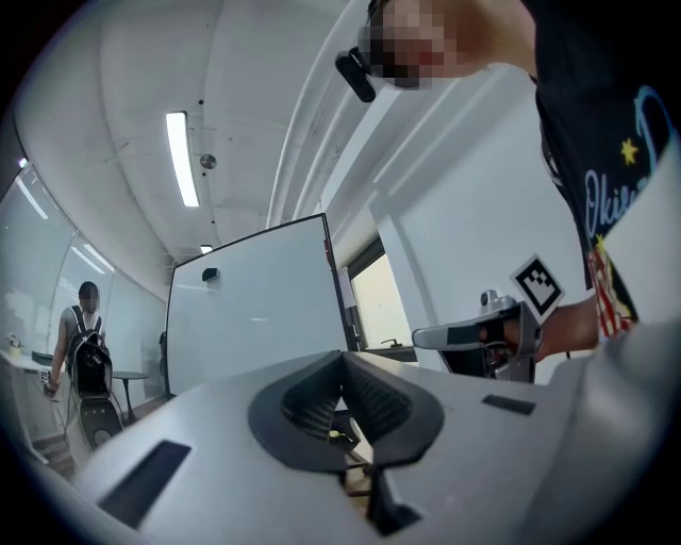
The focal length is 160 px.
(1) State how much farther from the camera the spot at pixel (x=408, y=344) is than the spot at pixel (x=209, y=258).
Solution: Around 19.3 cm, I think.
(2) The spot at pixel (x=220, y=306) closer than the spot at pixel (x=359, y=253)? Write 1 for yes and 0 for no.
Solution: 1
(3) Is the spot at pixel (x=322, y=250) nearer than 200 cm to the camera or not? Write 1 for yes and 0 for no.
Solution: 1
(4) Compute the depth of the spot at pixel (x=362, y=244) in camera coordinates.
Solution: Somewhere near 134.7 cm.
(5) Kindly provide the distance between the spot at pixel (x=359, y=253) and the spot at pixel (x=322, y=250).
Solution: Close to 78.4 cm.
